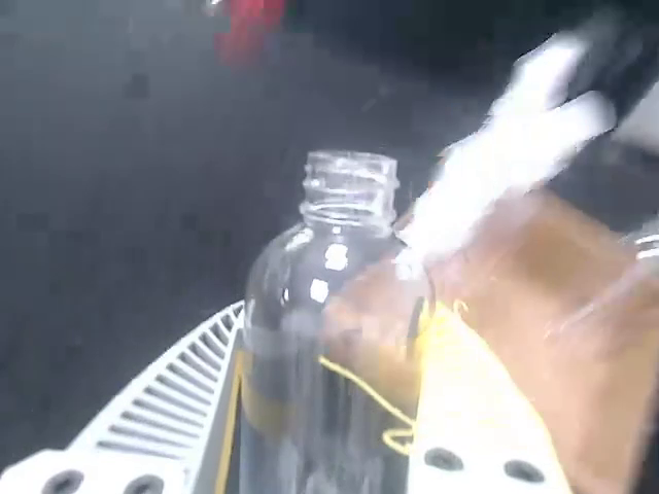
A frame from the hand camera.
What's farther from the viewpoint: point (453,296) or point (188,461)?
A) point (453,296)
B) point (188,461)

A) point (453,296)

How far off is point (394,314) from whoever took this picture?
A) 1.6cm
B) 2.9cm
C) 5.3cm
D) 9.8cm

D) 9.8cm

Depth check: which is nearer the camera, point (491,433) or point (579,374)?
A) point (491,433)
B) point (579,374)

A) point (491,433)

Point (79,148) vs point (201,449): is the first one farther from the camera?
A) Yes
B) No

A) Yes

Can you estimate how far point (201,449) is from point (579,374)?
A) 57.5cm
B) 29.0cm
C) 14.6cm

B) 29.0cm

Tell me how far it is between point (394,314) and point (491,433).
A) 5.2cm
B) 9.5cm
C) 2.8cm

C) 2.8cm

